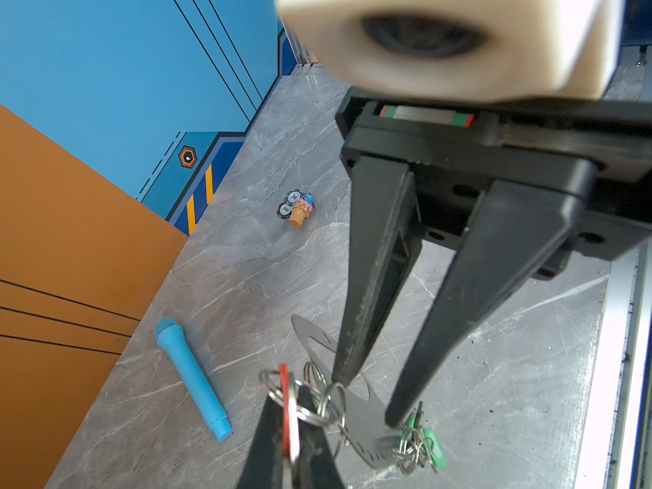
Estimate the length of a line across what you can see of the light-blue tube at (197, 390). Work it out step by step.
Real size ~ 23.2 cm
Edge pixels: (161, 320), (223, 440)
Apparent size = sqrt((223 - 161)**2 + (440 - 320)**2) = 135 px
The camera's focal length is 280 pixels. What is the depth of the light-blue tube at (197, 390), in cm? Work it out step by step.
Distance from the camera = focal length * real size / apparent size = 280 * 23.2 / 135 = 48.1 cm
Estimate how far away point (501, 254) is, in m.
0.08
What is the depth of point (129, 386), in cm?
55.7
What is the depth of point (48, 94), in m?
0.41
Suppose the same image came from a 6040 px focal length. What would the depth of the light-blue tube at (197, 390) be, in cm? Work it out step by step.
Distance from the camera = focal length * real size / apparent size = 6040 * 23.2 / 135 = 1038.0 cm
